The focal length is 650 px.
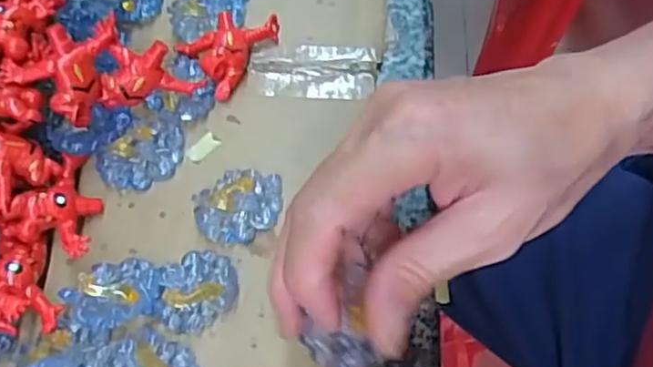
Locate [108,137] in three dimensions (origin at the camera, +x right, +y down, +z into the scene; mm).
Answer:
(-96, -20, 286)

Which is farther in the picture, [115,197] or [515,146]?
[115,197]

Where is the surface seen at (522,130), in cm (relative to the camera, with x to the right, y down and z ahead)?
(5.9, -1.6, 19.6)

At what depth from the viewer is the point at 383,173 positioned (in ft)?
0.612

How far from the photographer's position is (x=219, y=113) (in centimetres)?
30.1

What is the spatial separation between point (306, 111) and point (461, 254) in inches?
4.93

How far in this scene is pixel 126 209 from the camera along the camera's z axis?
285 millimetres

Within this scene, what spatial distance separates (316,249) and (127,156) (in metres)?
0.138

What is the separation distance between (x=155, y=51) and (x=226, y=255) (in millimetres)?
93

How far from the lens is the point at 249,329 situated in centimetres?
26.5

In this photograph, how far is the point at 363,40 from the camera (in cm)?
31.5

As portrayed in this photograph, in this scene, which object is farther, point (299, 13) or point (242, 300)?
point (299, 13)

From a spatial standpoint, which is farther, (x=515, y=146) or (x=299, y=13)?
(x=299, y=13)

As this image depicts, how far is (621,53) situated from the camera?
243 millimetres

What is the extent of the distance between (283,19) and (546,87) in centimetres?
15.2

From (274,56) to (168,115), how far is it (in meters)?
0.059

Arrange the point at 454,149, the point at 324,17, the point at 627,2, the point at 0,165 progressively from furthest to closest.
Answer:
the point at 627,2 → the point at 324,17 → the point at 0,165 → the point at 454,149

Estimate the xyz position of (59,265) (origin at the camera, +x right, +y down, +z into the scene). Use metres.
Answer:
(-0.112, 0.034, 0.273)

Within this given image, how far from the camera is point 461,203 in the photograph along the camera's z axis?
0.205 m

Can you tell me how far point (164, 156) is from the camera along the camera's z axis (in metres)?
0.291

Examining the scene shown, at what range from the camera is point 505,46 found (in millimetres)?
950

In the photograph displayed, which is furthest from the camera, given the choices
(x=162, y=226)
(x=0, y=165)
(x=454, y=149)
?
(x=162, y=226)
